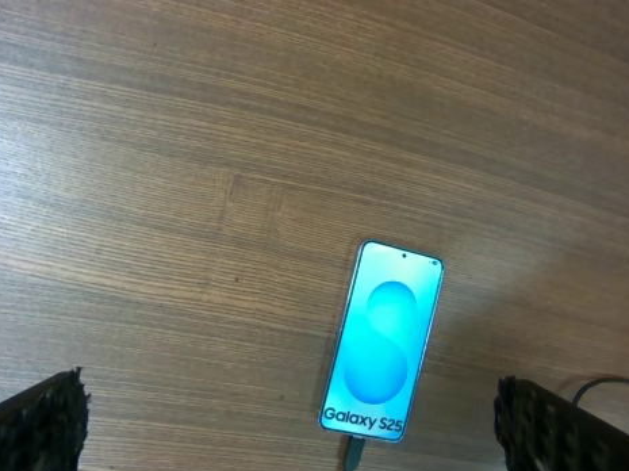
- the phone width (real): 6.8 centimetres
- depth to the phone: 33.5 centimetres
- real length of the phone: 14.6 centimetres
